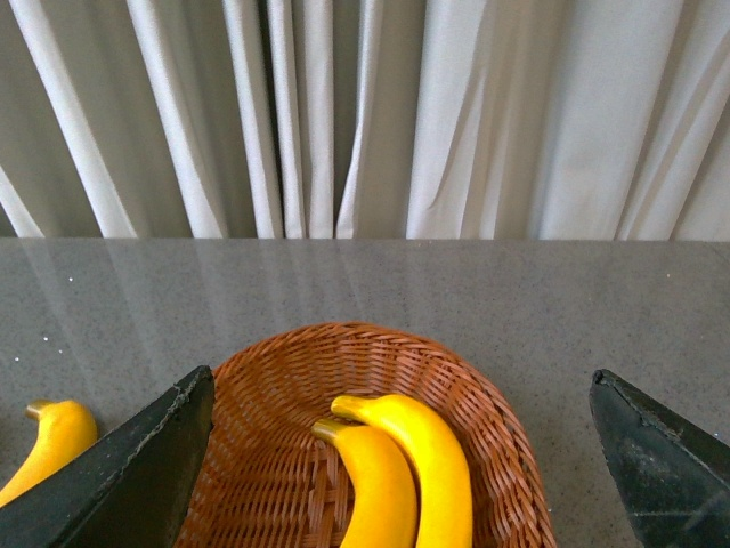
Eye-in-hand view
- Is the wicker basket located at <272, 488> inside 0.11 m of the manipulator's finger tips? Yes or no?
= no
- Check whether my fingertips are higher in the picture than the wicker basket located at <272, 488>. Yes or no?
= yes
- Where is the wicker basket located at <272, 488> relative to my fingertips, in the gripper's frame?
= left 0.074 m, then down 0.217 m, then forward 0.126 m
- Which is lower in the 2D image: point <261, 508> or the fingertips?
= point <261, 508>
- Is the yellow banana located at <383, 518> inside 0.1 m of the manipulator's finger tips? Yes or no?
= no
